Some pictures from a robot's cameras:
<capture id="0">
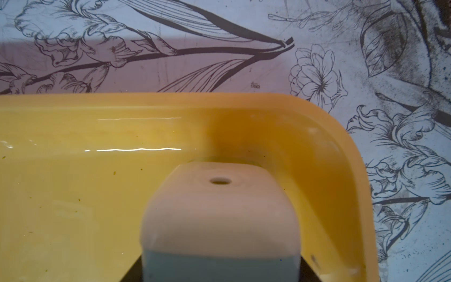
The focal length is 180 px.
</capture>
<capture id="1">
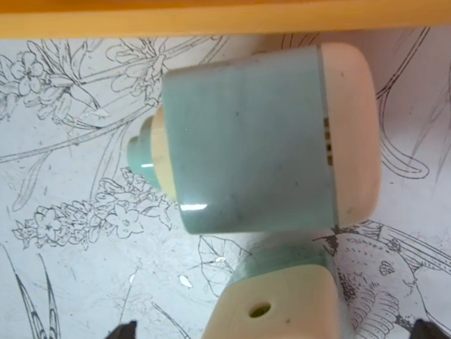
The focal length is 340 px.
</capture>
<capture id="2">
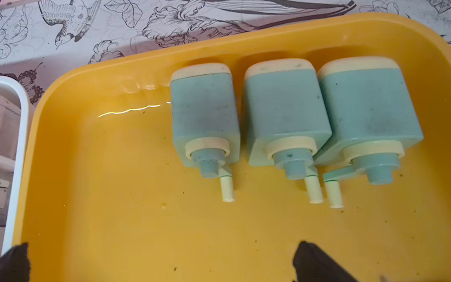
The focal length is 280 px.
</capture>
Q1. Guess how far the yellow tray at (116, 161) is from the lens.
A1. 29.1 centimetres

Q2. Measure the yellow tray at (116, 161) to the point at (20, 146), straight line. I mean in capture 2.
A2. 9.7 centimetres

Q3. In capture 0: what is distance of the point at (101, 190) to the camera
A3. 15.3 centimetres

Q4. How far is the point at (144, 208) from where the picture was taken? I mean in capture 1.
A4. 21.0 centimetres

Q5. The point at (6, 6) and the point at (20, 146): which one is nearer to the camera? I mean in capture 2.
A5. the point at (20, 146)

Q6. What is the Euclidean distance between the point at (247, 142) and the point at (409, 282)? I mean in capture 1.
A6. 13.2 centimetres

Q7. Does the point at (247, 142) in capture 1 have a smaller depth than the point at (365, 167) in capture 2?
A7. yes

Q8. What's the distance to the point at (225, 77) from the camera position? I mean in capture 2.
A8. 23.0 centimetres

